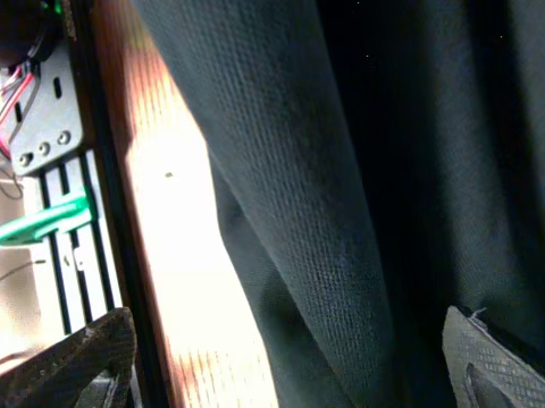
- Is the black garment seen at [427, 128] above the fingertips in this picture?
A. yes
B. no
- A
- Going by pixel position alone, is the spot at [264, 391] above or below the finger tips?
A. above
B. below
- B
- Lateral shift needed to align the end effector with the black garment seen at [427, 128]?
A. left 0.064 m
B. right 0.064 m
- B
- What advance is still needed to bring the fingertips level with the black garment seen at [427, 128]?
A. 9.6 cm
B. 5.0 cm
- A
